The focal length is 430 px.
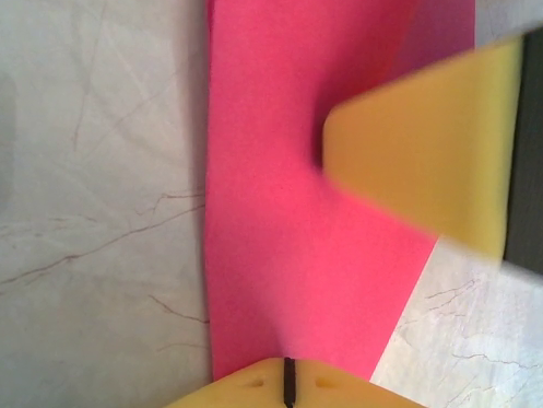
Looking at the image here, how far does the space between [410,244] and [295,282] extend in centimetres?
4.3

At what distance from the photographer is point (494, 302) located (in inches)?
6.47

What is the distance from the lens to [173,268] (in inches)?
2.95

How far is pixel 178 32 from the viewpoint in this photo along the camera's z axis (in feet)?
0.23

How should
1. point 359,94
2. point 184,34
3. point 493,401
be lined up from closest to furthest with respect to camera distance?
point 184,34
point 359,94
point 493,401

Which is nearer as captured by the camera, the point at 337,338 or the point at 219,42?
the point at 219,42

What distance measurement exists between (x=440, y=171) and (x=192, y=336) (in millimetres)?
52

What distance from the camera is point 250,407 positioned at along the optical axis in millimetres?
68

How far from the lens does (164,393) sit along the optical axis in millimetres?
76

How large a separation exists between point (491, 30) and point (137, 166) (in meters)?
0.13

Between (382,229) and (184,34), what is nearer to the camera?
(184,34)

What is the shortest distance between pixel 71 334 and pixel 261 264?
0.04m

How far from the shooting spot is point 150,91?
0.07 metres

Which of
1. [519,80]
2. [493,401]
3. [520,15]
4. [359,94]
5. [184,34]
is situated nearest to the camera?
[519,80]

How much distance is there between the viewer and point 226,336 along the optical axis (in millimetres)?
83

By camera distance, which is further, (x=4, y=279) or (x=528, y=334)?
(x=528, y=334)

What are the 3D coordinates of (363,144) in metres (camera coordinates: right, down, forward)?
(0.015, -0.010, 0.070)

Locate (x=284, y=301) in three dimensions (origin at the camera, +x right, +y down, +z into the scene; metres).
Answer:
(0.003, 0.021, 0.090)

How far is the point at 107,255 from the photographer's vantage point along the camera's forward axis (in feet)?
0.22

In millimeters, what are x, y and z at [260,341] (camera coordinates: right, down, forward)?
(-2, 28, 87)

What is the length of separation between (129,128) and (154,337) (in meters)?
0.04

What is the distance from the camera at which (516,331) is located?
0.603ft

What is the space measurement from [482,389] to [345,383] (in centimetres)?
12.4
